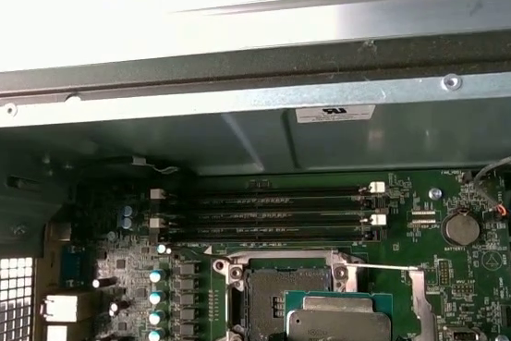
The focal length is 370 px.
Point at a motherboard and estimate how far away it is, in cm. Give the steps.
Position in the image: (198, 259)
Endpoints: (102, 297), (510, 283)
Span in pixels = sqrt((510 - 102)**2 + (297 - 283)**2) = 408 px
Real span ~ 27.6 cm
Distance from the camera = focal length * real span / span in pixels = 370 * 27.6 / 408 = 25.0 cm
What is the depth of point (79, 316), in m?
0.24
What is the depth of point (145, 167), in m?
0.24
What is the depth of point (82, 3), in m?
0.32
